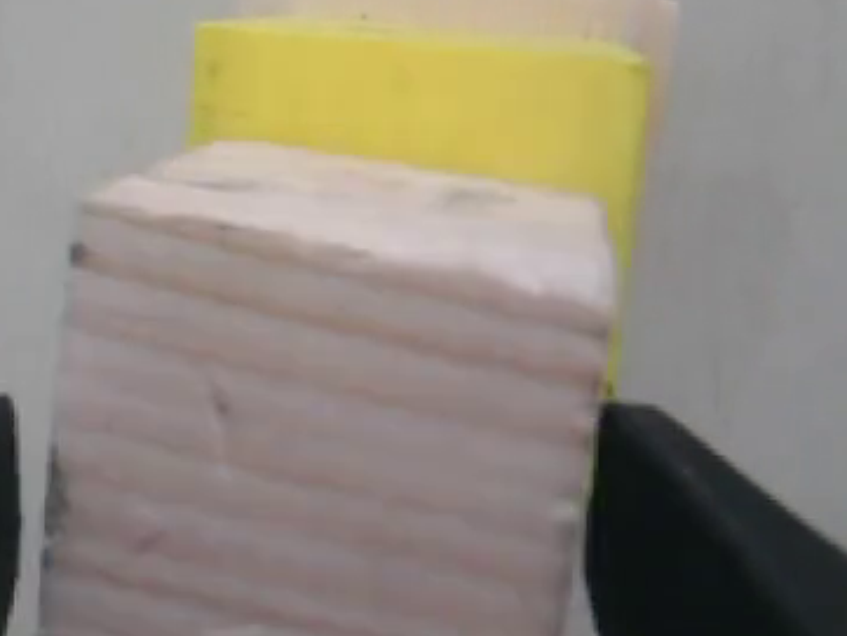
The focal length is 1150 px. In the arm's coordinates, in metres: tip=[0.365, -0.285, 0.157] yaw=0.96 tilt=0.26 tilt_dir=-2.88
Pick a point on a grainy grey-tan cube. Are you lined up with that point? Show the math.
Grainy grey-tan cube: pixel (322, 468)
Spot straight below the gripper: (319, 485)
Gap right in the image ≈ 0.004 m
Gap up in the image ≈ 0.010 m
Image right, in the arm's axes = (cos(yaw), sin(yaw)) = (cos(0.96), sin(0.96)) = (0.574, 0.819)
Image up, in the arm's axes = (-sin(yaw), cos(yaw)) = (-0.819, 0.574)
Move = gap right · image right + gap up · image up = 0.004 · (0.574, 0.819) + 0.010 · (-0.819, 0.574) = (-0.006, 0.009) m
Target = tip + move = (0.365, -0.285) + (-0.006, 0.009) = (0.359, -0.276) m
Length of the move = √((-0.006)² + 0.009²) = 0.011 m
Lined up (within 0.02 m)? 0.011 < 0.02, so yes
